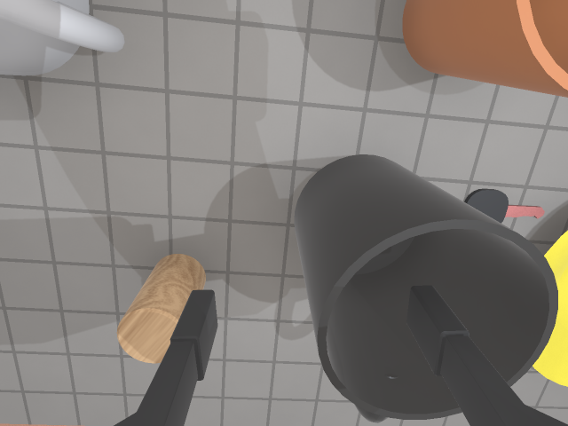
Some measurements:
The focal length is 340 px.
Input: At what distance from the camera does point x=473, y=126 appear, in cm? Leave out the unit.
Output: 19.5
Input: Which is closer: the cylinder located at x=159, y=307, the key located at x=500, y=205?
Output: cylinder
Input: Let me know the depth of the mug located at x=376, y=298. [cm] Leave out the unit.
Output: 19.5
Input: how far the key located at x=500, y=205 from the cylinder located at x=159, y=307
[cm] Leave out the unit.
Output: 20.5
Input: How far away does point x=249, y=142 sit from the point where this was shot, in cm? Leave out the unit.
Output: 19.3
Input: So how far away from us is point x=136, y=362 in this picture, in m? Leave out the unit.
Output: 0.242
